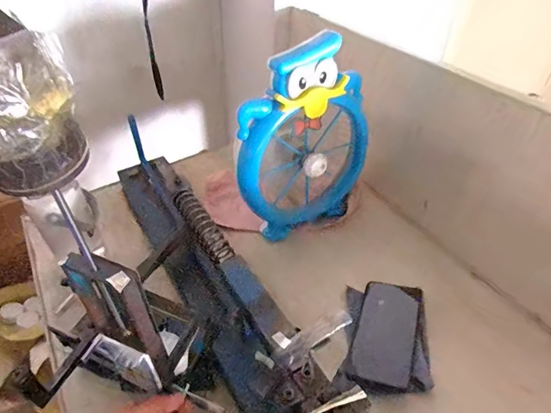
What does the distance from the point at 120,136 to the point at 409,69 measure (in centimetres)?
98.0

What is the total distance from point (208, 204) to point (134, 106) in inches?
26.81

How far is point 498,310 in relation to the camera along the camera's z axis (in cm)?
65.4

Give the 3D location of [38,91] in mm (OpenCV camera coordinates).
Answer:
(-119, -58, 195)

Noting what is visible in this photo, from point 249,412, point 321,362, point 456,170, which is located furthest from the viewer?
point 456,170

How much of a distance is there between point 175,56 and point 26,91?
1009 millimetres

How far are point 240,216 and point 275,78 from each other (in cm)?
29.0

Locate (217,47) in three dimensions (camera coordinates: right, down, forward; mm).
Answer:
(-169, -455, 1168)

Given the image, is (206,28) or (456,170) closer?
(456,170)

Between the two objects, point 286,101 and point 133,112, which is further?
point 133,112

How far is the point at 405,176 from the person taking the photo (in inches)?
28.42

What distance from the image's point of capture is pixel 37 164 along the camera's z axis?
21.1 centimetres

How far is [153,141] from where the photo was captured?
4.106 feet

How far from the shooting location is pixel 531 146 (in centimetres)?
53.8

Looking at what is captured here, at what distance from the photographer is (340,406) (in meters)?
0.343

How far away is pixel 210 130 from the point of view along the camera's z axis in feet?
4.399

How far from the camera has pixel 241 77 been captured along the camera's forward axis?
121.4 cm

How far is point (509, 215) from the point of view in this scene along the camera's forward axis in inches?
22.87

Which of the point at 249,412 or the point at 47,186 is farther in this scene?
the point at 249,412

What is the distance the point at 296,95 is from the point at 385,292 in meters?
0.311

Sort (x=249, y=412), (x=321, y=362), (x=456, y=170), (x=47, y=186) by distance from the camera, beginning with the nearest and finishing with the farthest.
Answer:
(x=47, y=186), (x=249, y=412), (x=321, y=362), (x=456, y=170)

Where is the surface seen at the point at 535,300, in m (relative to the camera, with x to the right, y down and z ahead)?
(0.357, 0.131, 0.593)

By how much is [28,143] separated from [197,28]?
1002mm
